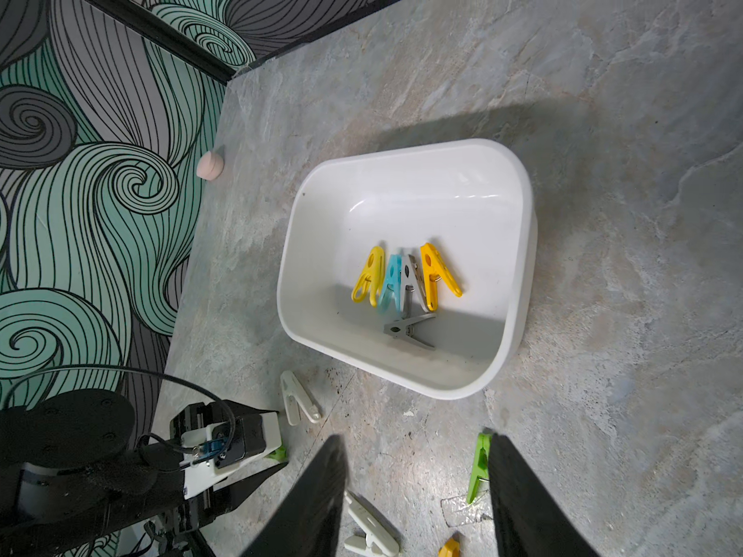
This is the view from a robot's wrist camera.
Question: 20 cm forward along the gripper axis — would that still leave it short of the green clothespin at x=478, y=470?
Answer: No.

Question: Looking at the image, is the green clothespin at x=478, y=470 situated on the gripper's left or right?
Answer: Right, that's it.

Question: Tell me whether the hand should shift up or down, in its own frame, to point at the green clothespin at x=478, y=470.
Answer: Move the gripper down.

